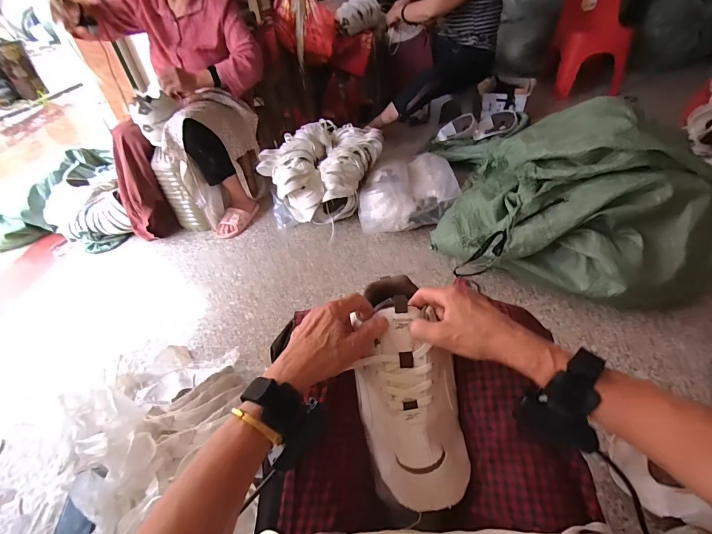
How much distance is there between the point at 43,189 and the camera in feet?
4.752

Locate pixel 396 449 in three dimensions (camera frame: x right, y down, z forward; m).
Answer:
(0.042, 0.190, 0.368)

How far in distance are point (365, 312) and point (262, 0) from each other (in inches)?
71.86

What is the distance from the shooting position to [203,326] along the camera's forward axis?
1066 mm

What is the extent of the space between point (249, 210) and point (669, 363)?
1393mm

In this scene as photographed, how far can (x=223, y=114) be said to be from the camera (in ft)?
4.147

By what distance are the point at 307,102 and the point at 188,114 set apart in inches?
36.52

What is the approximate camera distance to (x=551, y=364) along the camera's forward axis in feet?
1.016

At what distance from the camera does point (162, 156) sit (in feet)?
4.001

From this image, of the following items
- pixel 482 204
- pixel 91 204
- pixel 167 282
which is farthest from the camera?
pixel 91 204

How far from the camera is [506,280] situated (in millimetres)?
1057

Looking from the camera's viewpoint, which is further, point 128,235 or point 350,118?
point 350,118

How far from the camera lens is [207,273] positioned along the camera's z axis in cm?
123.7

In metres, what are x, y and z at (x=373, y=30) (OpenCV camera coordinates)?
(0.090, -1.185, 1.773)

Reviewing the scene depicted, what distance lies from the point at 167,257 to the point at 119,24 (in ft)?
2.807

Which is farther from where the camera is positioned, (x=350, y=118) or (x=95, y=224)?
(x=350, y=118)

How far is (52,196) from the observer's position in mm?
1452

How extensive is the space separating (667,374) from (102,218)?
1.854m

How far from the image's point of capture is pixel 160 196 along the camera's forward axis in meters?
1.326

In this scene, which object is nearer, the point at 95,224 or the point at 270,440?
the point at 270,440

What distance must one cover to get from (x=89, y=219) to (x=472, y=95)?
6.054ft

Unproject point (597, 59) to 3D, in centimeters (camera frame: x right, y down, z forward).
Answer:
(125.2, -107.5, 183.5)

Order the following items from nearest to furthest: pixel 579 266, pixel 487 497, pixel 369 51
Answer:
pixel 487 497 < pixel 579 266 < pixel 369 51
